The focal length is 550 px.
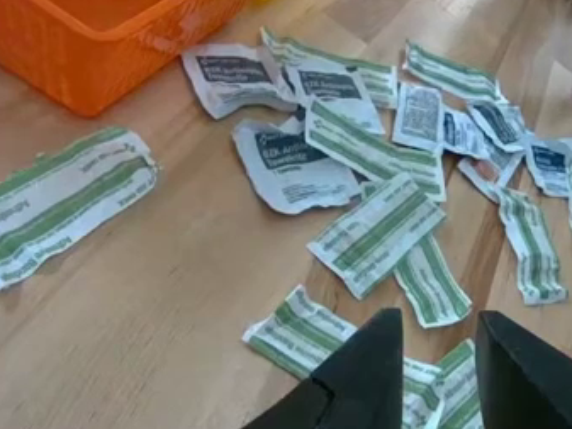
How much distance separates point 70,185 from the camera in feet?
0.770

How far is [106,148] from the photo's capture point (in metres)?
0.250

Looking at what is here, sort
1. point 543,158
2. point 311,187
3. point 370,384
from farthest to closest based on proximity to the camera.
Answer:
point 543,158, point 311,187, point 370,384

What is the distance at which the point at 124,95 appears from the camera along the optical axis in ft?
0.895

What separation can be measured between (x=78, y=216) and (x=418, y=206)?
163 mm

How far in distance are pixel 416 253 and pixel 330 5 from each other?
204mm

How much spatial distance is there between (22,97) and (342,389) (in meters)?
0.227

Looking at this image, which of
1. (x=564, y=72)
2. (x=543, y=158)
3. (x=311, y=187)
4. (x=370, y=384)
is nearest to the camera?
(x=370, y=384)

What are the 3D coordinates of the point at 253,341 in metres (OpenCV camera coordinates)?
(-0.012, 0.050, 0.218)

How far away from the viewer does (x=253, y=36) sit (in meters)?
0.337

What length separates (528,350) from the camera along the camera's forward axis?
0.078m

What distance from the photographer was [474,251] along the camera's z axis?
0.292 metres

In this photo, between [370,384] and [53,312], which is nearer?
[370,384]

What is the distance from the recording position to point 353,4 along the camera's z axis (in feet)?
1.325

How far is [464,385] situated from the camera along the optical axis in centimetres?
23.2

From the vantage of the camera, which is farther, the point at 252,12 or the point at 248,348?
the point at 252,12

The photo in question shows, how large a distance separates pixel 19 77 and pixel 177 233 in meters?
0.095

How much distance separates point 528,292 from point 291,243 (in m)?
0.139

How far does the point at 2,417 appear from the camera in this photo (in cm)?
17.9

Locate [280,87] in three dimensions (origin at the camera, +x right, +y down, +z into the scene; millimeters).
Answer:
(-1, -70, 313)

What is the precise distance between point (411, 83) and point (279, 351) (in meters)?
0.219

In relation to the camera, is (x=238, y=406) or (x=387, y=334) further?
(x=238, y=406)

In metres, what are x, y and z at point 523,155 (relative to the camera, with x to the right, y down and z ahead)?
(0.166, -0.043, 0.367)
